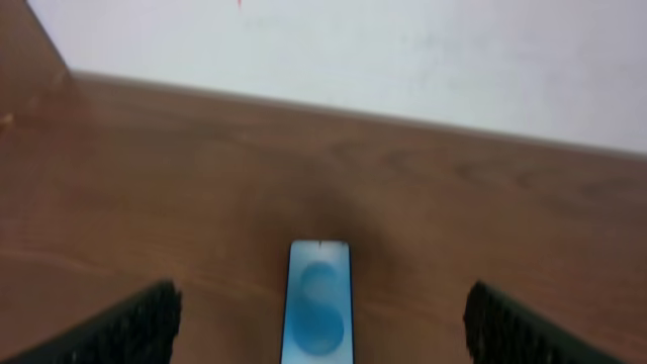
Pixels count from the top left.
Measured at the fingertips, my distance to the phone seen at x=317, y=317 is 28cm.
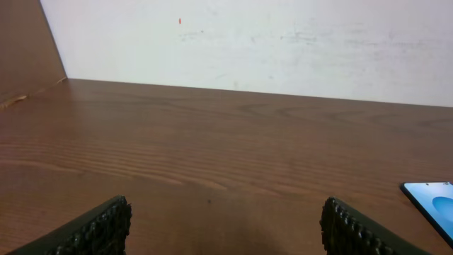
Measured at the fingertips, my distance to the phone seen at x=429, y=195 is 35cm.
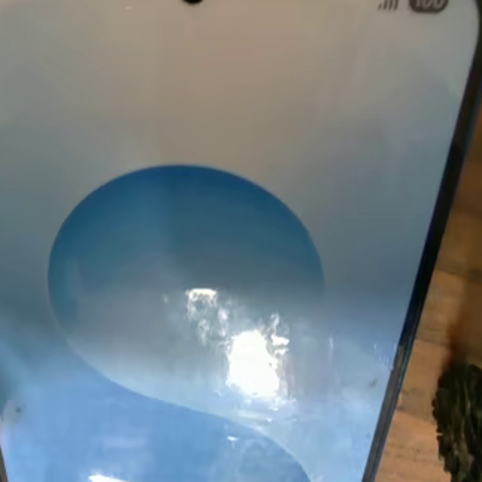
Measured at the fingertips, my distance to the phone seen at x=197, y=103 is 6cm.
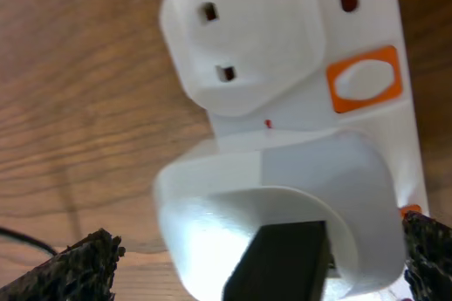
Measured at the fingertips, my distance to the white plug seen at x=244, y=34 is 7cm.
